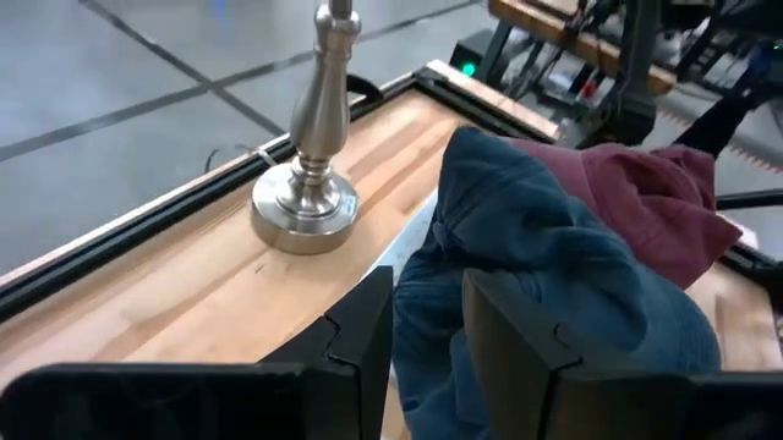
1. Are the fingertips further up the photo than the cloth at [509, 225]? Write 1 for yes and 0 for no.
0.
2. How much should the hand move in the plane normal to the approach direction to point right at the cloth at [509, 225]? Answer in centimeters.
5.4 cm to the right, then 2.1 cm down.
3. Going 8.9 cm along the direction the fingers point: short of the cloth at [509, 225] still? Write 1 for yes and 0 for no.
1
